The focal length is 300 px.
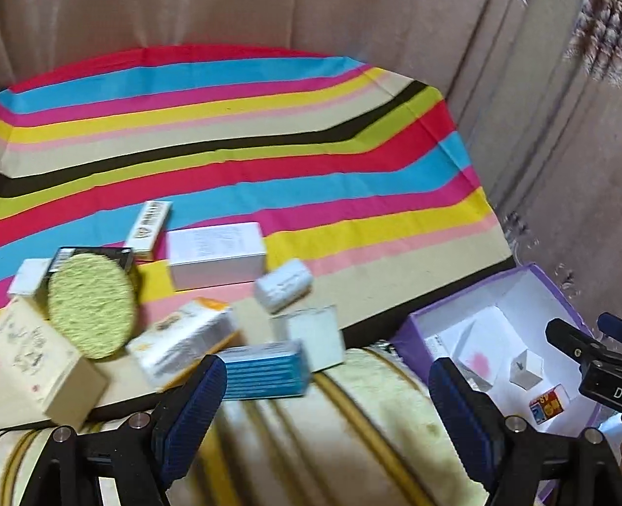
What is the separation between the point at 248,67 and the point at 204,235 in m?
0.49

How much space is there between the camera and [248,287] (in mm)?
263

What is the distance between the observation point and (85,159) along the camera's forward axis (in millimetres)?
365

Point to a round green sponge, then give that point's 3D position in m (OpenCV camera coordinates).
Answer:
(92, 304), at (-0.159, 0.034, 0.175)

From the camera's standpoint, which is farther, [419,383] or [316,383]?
[419,383]

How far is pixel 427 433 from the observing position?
0.14 m

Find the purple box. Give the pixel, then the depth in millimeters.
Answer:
(543, 281), 372 millimeters

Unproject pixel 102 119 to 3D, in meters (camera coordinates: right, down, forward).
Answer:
(-0.382, -0.249, 0.416)

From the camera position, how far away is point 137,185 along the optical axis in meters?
0.34

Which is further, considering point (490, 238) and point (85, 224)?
point (490, 238)

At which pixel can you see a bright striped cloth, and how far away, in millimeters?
[233, 132], 490 millimeters

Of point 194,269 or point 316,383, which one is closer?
point 316,383

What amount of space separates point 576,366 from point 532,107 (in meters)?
0.82

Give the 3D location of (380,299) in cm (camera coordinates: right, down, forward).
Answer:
(6.7, 4.5, 28.3)

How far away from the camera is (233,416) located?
0.16 m

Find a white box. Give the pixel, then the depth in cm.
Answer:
(215,253), 23.8 cm

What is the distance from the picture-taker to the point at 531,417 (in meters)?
0.31

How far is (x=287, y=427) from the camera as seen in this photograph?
149mm

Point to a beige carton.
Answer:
[43,364]

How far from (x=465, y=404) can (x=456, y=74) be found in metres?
0.73

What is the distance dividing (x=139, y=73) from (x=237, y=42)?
0.22 metres

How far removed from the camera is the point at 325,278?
0.29 metres

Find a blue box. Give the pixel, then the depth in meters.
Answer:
(265,369), 0.166 meters
